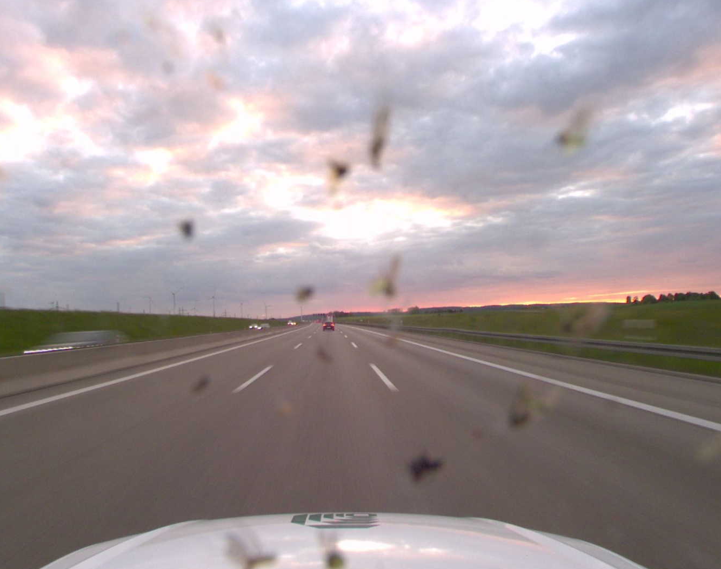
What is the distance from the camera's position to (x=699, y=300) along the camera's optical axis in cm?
1881

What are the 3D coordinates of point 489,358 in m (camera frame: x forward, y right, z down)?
(19.98, 4.80, 2.79)

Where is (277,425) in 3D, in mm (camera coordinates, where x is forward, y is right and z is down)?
(7675, -1265, 2088)

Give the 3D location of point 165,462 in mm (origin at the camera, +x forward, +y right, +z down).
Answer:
(5599, -2186, 1955)

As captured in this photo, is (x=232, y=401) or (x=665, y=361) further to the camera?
(x=665, y=361)

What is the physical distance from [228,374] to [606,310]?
61.9ft

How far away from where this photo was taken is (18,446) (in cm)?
626

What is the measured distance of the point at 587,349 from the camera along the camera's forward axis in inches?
773

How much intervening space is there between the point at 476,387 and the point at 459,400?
2026 mm

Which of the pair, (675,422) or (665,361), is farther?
(665,361)

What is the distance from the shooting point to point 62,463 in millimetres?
5546

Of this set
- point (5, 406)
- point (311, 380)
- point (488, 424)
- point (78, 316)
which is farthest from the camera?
point (78, 316)

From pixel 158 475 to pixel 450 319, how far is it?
52433 mm

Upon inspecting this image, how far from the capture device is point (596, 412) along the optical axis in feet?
28.0

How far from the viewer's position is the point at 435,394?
10743 millimetres

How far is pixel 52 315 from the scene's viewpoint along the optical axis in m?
60.1

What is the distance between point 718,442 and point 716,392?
4.91 metres

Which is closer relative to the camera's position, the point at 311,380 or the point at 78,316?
the point at 311,380

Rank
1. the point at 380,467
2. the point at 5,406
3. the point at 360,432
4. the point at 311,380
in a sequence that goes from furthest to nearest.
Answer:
the point at 311,380 → the point at 5,406 → the point at 360,432 → the point at 380,467

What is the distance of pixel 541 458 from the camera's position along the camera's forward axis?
5.73 metres

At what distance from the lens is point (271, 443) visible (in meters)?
6.48

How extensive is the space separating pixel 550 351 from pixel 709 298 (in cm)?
579

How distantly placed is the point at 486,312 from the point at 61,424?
39.0 meters
